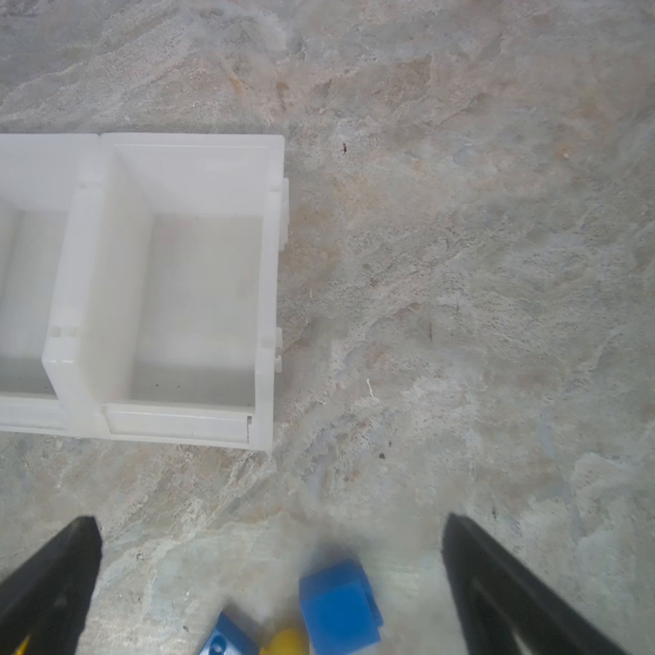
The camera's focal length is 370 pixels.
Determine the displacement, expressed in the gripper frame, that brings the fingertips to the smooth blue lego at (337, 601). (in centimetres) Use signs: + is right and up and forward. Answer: (3.3, -14.2, 6.3)
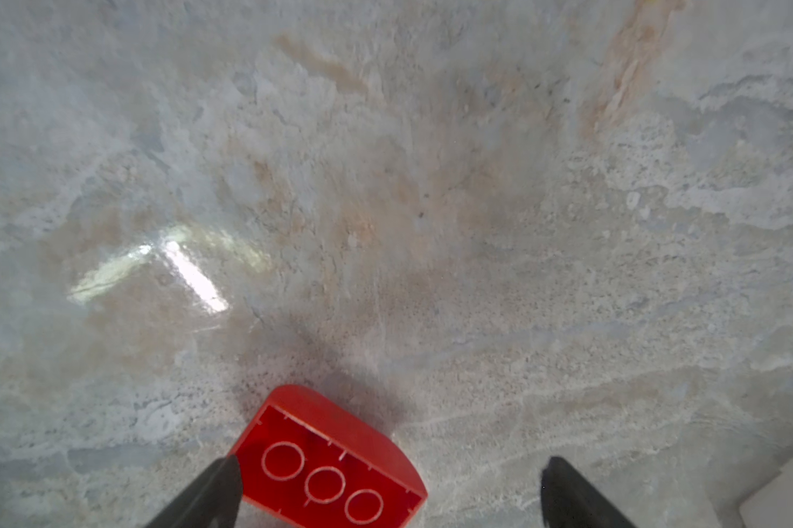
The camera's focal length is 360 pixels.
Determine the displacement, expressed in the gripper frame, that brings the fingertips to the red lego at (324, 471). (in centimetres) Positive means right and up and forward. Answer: (-2.2, -2.3, 1.6)
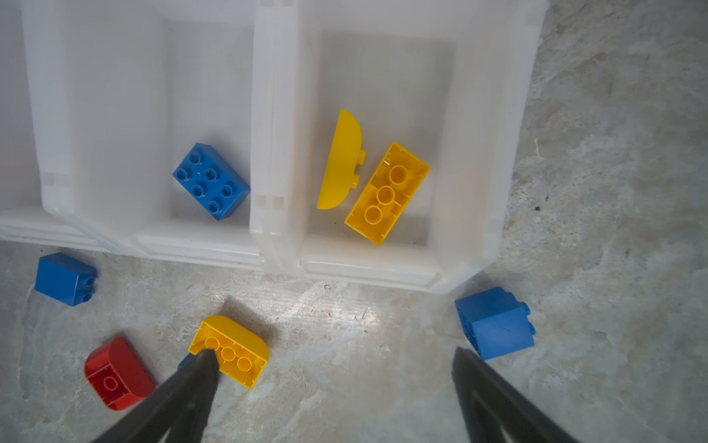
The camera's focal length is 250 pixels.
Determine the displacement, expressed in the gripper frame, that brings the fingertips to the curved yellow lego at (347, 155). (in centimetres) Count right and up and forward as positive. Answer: (0.3, 5.0, 10.6)
